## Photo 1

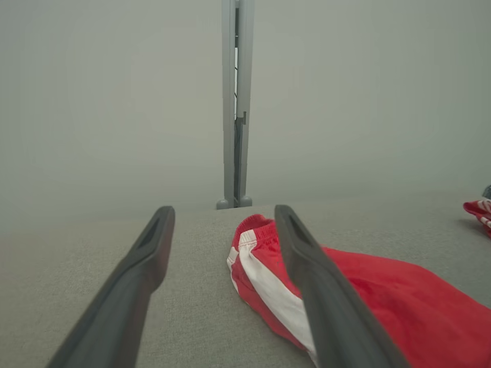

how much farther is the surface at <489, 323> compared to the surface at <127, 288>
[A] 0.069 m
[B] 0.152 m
[B]
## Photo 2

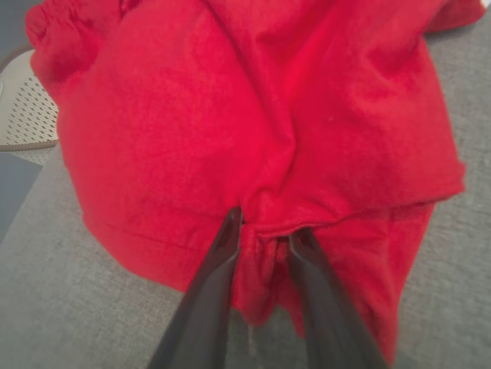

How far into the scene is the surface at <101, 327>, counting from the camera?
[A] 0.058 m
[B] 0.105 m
[B]
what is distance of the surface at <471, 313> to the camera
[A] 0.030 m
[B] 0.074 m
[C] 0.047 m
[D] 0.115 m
[B]
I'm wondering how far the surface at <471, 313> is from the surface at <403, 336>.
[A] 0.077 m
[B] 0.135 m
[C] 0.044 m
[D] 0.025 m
[D]
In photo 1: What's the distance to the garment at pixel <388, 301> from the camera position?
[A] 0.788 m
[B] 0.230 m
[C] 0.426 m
[B]
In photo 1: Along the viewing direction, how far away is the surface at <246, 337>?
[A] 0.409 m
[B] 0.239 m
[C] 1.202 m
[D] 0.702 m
[B]
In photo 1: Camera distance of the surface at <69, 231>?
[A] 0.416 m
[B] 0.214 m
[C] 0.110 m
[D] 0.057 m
[A]
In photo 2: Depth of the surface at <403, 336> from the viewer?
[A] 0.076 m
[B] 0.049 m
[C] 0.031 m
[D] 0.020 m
[A]
